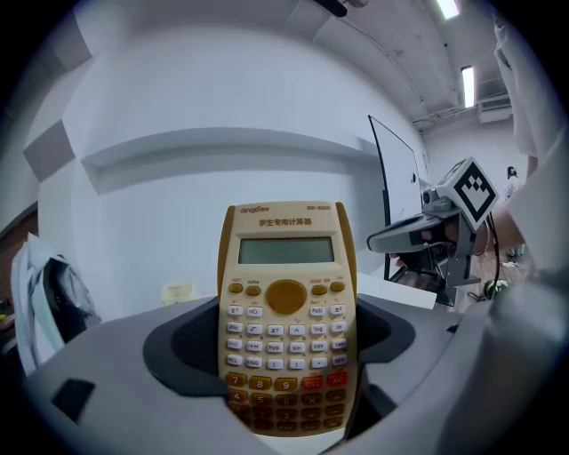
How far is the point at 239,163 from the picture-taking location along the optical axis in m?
0.670

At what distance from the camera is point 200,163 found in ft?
1.917

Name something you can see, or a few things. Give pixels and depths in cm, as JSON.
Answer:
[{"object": "tan calculator", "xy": [286, 328], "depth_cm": 6.1}]

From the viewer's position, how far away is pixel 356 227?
1.070 metres

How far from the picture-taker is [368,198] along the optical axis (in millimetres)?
1152

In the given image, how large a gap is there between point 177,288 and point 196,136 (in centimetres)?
65.8

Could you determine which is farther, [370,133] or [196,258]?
[370,133]

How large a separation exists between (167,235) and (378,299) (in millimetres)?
774

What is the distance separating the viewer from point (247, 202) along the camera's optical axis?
695 mm

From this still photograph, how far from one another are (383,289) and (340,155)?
3.266 ft

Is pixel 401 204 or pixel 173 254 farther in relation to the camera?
pixel 401 204

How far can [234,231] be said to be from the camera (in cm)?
8.9

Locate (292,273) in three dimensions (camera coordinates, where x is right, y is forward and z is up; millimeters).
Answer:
(4, 74, -27)

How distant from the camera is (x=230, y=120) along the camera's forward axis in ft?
1.617

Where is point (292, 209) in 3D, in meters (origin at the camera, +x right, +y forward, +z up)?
(0.006, 0.093, 0.013)

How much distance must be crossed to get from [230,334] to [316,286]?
0.056 meters

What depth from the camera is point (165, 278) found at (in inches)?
20.22

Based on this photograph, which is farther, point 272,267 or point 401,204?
point 401,204
